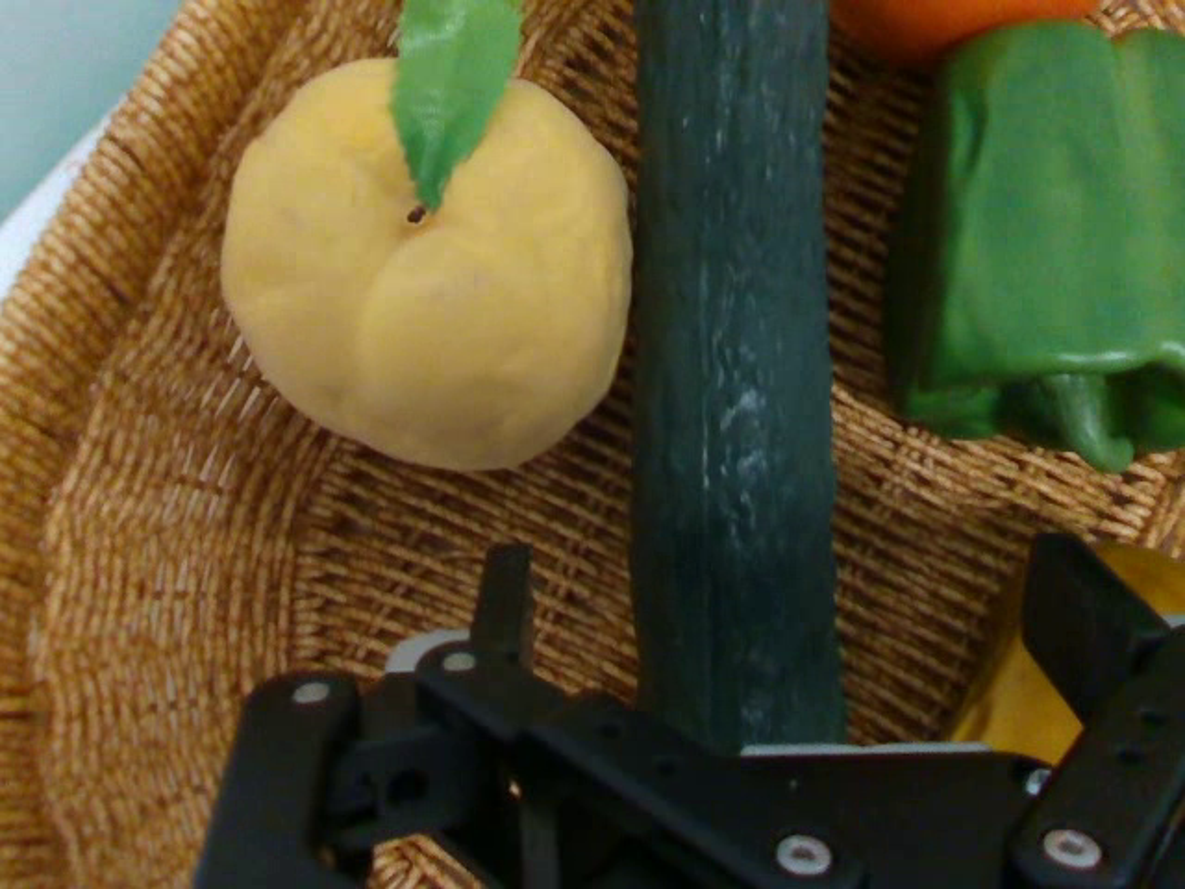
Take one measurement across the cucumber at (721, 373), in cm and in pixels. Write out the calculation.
True size ≈ 3.5 cm
Opposite edges: (637, 376), (830, 371)
Size in pixels = √((830 − 637)² + (376 − 371)²) = 193 px
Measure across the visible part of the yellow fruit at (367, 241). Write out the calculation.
True size ≈ 7.4 cm
Opposite edges: (227, 207), (628, 305)
Size in pixels = √((628 − 227)² + (305 − 207)²) = 413 px
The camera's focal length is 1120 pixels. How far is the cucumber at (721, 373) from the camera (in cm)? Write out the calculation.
Distance from the camera = focal length × true size / size in pixels = 1120 × 3.5 / 193 = 20.3 cm
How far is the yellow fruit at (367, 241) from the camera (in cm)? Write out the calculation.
Distance from the camera = focal length × true size / size in pixels = 1120 × 7.4 / 413 = 20.1 cm
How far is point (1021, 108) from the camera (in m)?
0.214
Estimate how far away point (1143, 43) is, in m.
0.217
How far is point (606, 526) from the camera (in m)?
0.258
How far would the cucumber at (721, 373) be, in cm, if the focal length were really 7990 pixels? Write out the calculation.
Distance from the camera = focal length × true size / size in pixels = 7990 × 3.5 / 193 = 144.9 cm
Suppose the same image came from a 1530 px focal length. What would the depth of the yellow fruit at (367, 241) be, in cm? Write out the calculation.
Distance from the camera = focal length × true size / size in pixels = 1530 × 7.4 / 413 = 27.4 cm
